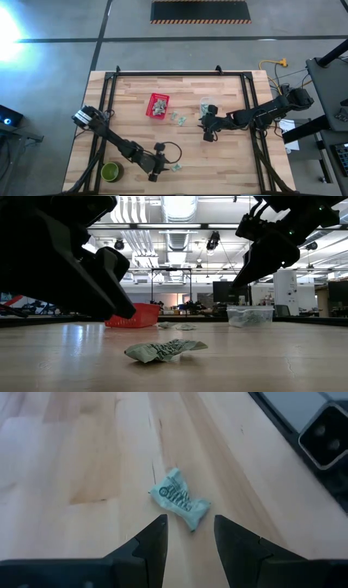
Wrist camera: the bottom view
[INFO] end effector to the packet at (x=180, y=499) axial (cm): 3.8
